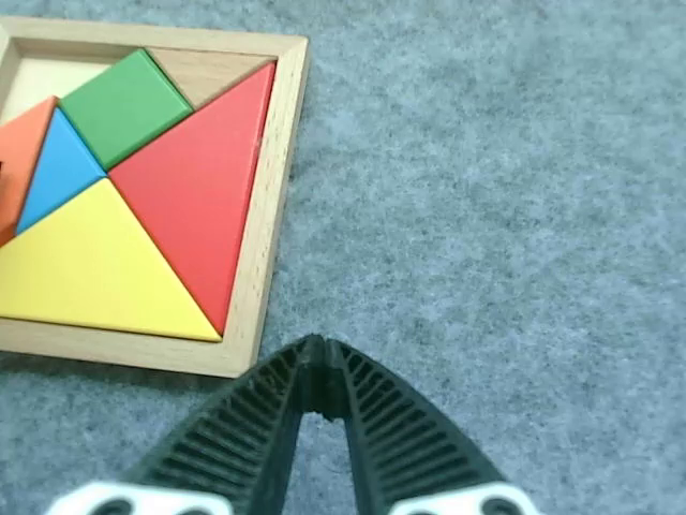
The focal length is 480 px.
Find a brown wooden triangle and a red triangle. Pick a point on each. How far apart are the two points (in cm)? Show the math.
Brown wooden triangle: at (200, 75), depth ≈ 16.8 cm
Red triangle: at (187, 182), depth ≈ 15.6 cm
Offset in the image plane ≈ 3.9 cm
Depth offset = 16.8 − 15.6 = 1.2 cm
Straight-line distance = √(offset in the image plane² + depth offset²) = √(3.9² + 1.2²) = 4.1 cm
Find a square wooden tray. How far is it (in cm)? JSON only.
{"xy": [56, 54], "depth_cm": 17.9}
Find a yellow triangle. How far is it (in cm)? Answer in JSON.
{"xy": [87, 267], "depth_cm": 14.9}
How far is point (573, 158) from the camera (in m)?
0.164
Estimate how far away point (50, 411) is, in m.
0.146
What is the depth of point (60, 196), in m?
0.156
